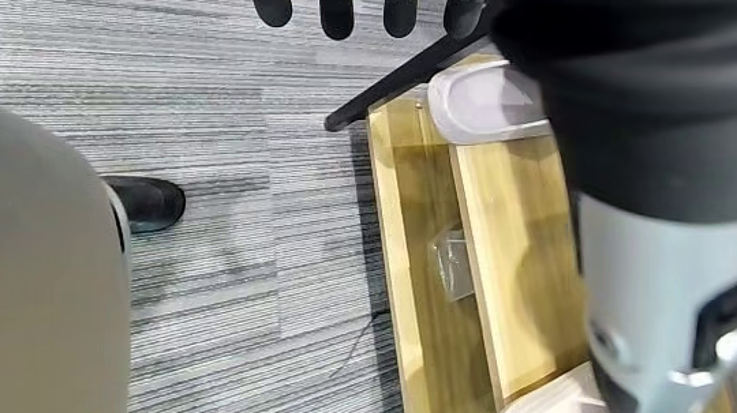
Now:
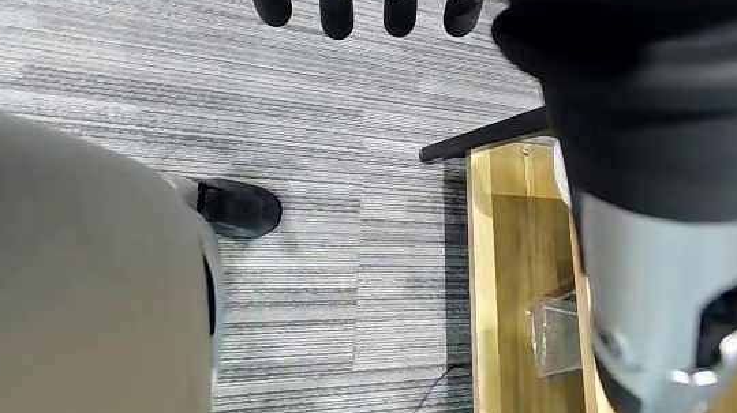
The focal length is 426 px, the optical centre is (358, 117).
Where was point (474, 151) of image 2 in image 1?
[371, 111]
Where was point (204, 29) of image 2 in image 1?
[70, 21]
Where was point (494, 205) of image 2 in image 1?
[395, 157]
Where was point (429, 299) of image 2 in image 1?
[348, 257]
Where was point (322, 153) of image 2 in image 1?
[223, 135]
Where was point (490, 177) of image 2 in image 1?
[389, 133]
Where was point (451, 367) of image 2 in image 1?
[375, 315]
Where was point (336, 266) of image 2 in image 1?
[251, 243]
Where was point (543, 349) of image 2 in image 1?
[451, 277]
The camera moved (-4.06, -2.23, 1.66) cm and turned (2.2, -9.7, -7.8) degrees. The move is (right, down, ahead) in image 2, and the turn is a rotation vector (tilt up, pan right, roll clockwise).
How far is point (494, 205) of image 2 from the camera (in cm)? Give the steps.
Match in image 1: (395, 157)
Lens distortion: small
Without the rotation = (395, 157) rotated by (-2.2, 9.7, 7.8) degrees = (462, 185)
Disparity in x = 462 - 494 = -32 px
Pixels from centre = 462 - 358 = 104 px
Depth = (focal length × move right - pixels from centre × move ahead) / disparity = (426 × (-4.06) - 104 × 1.66) / (-32) = (-1729.56 - 172.64) / (-32) = -1902.2 / (-32) = 59.4 cm
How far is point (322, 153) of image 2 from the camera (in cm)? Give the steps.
Match in image 1: (223, 135)
Lens distortion: small
Without the rotation = (223, 135) rotated by (-2.2, 9.7, 7.8) degrees = (296, 137)
Disparity in x = 296 - 322 = -26 px
Pixels from centre = 296 - 358 = -62 px
Depth = (focal length × move right - pixels from centre × move ahead) / disparity = (426 × (-4.06) - (-62) × 1.66) / (-26) = (-1729.56 - (-102.92)) / (-26) = -1626.64 / (-26) = 62.6 cm
